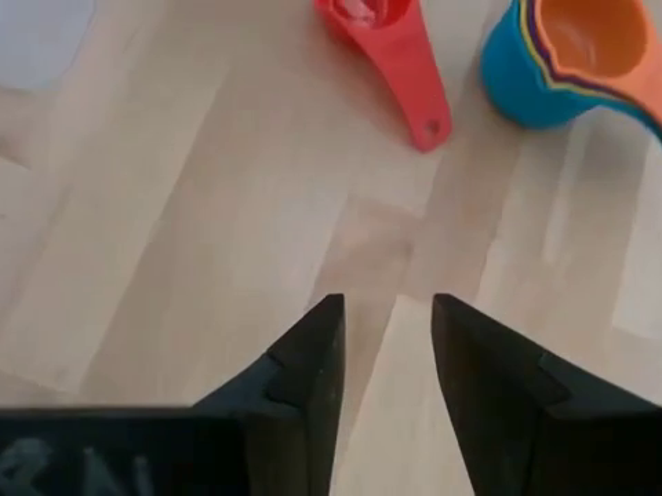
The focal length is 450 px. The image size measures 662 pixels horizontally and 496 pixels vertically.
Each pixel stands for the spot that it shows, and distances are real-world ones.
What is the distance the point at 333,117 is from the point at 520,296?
0.16 metres

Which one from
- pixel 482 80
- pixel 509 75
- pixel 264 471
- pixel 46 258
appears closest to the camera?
pixel 264 471

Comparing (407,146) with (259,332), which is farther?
(407,146)

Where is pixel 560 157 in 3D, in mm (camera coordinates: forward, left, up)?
(292, -154, 61)

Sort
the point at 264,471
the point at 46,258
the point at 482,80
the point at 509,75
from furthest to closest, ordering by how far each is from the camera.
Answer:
the point at 482,80, the point at 509,75, the point at 46,258, the point at 264,471

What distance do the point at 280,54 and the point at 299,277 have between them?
0.14m

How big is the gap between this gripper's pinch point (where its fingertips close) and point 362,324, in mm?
143

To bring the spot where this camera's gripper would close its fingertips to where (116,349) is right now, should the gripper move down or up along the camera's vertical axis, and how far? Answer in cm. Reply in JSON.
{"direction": "down", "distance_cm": 3.3}

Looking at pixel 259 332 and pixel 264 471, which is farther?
pixel 259 332

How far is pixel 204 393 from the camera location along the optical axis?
0.754ft

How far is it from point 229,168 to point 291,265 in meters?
0.07

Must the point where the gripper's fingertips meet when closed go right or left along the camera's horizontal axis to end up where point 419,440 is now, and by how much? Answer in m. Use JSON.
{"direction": "right", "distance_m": 0.035}

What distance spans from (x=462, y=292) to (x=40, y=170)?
0.24 meters

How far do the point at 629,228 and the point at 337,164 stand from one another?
0.20 meters

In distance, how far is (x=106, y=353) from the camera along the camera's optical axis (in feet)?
0.74

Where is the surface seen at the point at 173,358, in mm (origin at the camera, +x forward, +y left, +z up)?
(231, 81, -57)

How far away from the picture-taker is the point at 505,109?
0.918ft

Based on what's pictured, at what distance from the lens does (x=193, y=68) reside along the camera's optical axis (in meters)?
0.26

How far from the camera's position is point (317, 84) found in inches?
10.74

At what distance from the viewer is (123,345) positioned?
0.23 m

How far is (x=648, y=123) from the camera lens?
0.805ft

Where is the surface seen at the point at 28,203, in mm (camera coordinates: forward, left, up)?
(233, 156, 23)

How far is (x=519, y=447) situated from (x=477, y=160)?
0.24m

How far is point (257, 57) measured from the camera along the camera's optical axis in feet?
0.89

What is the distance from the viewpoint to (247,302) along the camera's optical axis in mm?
242

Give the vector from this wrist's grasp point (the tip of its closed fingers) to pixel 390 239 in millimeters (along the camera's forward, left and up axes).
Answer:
(153, -21, 24)

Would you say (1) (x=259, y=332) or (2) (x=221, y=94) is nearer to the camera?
(1) (x=259, y=332)
